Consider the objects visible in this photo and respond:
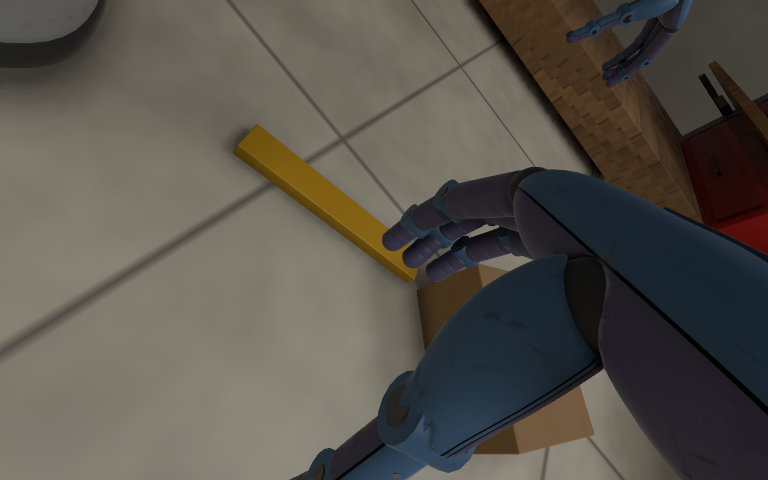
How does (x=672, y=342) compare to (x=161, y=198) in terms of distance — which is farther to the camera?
(x=161, y=198)

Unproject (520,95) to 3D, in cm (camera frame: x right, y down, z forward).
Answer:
(45.8, -48.5, 126.2)

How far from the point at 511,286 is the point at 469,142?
853 mm

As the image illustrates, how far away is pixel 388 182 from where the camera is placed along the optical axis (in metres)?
0.637

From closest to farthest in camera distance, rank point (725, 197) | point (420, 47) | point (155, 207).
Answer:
point (155, 207) < point (420, 47) < point (725, 197)

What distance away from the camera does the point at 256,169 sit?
0.474 metres

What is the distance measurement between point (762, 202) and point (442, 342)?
1.671 meters

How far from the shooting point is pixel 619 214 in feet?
0.279

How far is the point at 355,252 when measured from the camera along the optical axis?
0.528 m

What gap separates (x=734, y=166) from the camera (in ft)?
4.754

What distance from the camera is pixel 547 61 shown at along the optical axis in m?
1.255

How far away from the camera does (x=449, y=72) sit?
3.192ft

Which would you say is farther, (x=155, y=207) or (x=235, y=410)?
(x=155, y=207)

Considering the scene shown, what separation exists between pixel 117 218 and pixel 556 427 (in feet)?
1.760

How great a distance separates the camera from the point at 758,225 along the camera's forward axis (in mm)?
1204

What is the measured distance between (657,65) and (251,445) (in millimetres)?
4213

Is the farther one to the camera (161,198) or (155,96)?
(155,96)

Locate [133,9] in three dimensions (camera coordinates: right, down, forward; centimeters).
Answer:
(-30.6, -28.1, 45.9)

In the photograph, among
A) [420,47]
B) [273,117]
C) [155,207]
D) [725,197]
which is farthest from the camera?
[725,197]

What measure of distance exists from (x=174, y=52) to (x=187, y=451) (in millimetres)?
452

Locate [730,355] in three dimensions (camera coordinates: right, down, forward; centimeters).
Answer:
(5.0, 1.7, 5.4)

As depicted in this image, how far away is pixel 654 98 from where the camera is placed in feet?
6.488

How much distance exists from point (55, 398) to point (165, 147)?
0.258 metres
